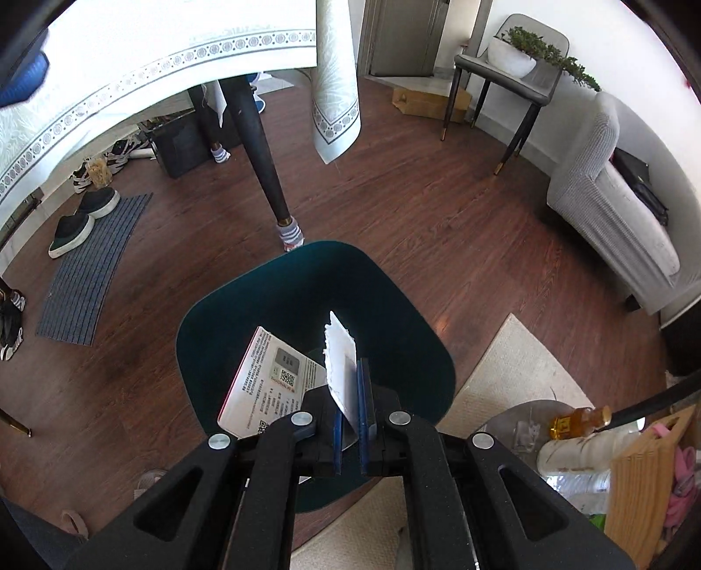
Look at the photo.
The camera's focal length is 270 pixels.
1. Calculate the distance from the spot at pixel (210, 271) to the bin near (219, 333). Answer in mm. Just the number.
362
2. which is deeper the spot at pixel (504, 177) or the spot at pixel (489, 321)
spot at pixel (504, 177)
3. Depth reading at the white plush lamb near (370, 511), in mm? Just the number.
White plush lamb not found.
